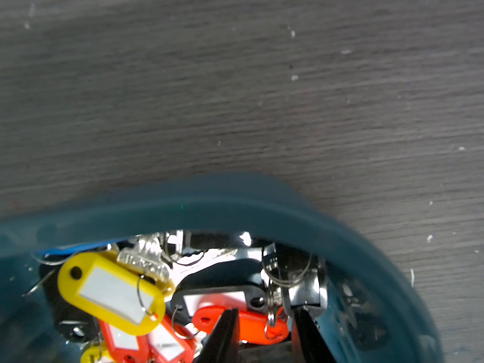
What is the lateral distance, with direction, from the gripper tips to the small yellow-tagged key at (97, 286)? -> Just about 79 mm to the left.
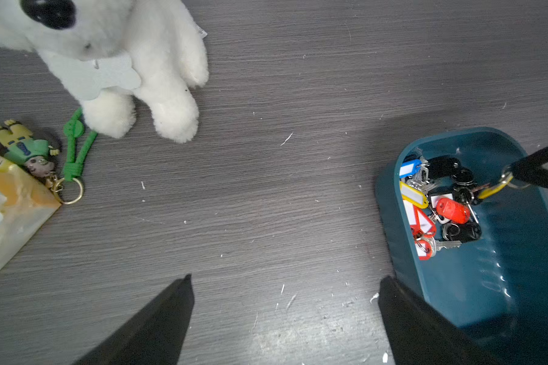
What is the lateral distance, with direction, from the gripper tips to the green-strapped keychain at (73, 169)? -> Just about 247 mm to the left.
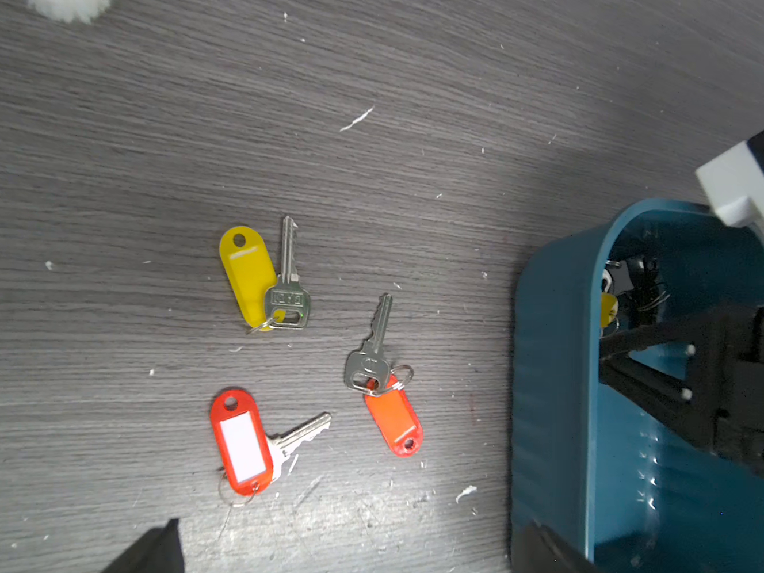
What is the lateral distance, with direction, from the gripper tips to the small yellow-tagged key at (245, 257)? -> Just about 45 mm to the left.
